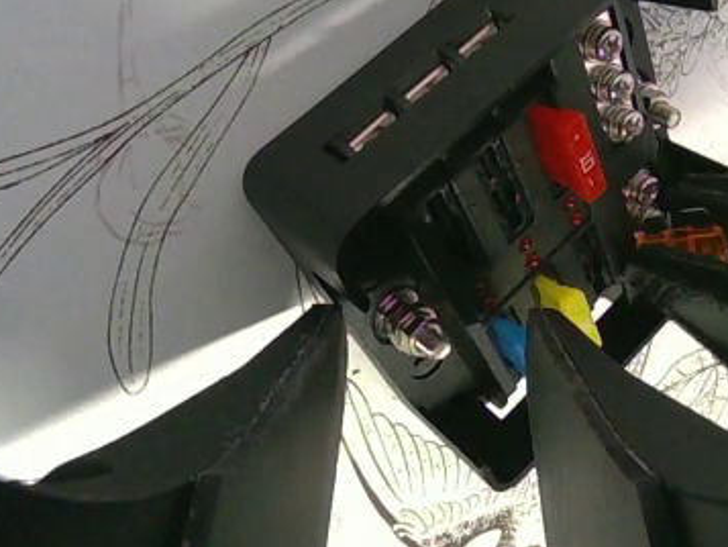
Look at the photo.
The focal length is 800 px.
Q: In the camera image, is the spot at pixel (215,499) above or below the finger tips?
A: below
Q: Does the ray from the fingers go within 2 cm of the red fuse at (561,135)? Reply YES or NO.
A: NO
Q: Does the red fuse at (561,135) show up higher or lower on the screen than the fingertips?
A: higher
